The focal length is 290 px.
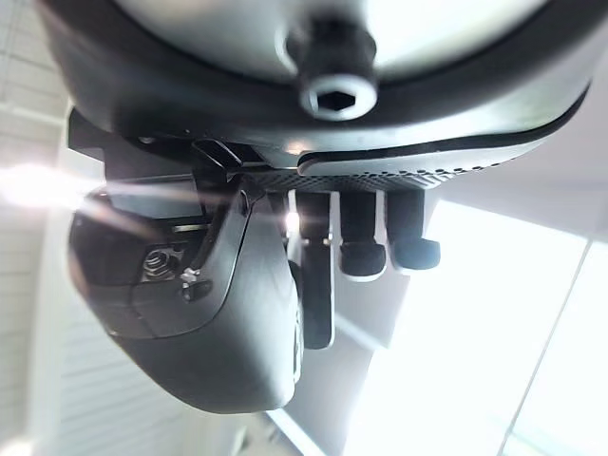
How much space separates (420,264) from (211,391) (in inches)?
3.81

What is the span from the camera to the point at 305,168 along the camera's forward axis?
0.073 metres

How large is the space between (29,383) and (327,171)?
2.315 meters

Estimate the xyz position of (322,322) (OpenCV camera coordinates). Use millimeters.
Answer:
(6, 44, 140)

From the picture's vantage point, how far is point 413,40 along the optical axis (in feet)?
0.139

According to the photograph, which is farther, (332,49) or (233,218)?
(233,218)

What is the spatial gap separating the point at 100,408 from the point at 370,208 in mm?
2491

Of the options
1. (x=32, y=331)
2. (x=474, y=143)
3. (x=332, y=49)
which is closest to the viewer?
(x=332, y=49)

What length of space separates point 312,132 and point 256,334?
0.173 ft

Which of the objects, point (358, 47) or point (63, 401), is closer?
point (358, 47)

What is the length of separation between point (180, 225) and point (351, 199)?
3.07 inches

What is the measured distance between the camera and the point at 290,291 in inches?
3.73

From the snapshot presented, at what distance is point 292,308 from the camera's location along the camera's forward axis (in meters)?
0.097

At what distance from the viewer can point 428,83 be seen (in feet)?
0.158

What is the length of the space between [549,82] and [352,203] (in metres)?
0.082

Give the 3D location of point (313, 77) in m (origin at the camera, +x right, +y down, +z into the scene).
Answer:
(0.000, -0.022, 0.040)

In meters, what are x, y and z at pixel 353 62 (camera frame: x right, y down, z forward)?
(0.006, -0.023, 0.039)

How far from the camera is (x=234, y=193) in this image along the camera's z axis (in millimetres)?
66

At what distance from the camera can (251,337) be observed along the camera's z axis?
7.3 centimetres

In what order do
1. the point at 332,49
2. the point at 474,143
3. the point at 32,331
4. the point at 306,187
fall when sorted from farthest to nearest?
the point at 32,331 > the point at 306,187 > the point at 474,143 > the point at 332,49

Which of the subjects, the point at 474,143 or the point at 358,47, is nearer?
the point at 358,47

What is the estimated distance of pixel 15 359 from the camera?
4.912ft

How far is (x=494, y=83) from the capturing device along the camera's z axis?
0.047m
